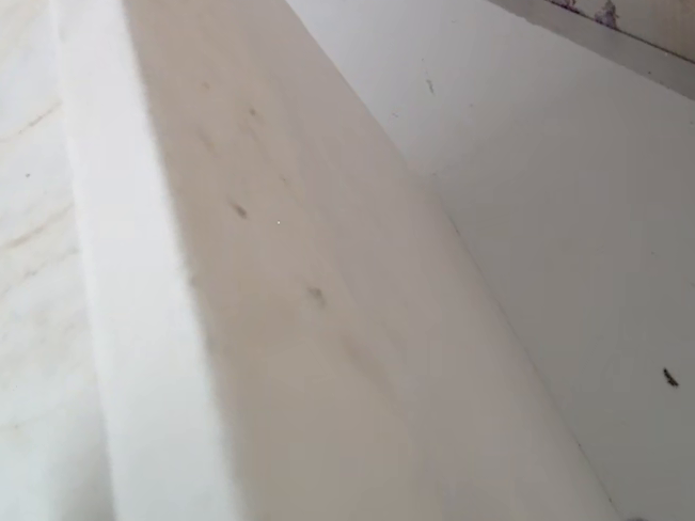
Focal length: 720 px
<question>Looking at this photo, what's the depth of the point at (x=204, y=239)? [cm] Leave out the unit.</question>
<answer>8.6</answer>
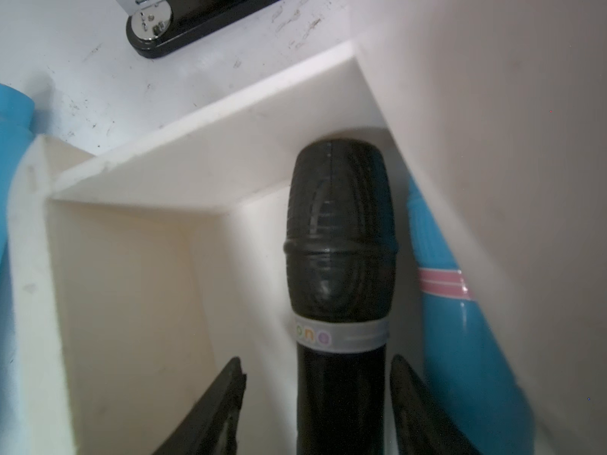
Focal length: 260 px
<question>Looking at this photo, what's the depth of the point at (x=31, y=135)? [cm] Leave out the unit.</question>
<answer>17.8</answer>
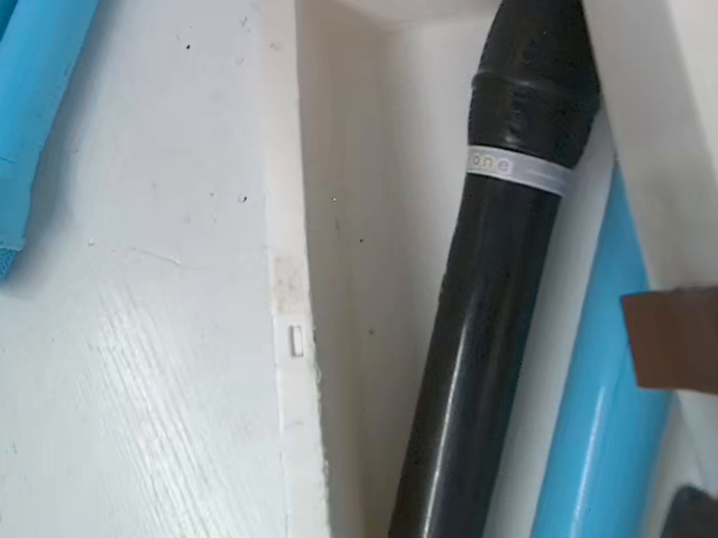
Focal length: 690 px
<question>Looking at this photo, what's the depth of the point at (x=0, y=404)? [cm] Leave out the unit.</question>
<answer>32.2</answer>
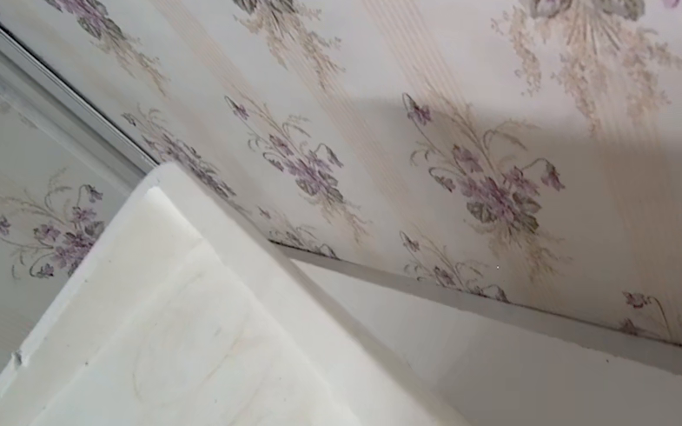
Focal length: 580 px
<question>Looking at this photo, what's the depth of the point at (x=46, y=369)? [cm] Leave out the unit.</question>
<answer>31.9</answer>
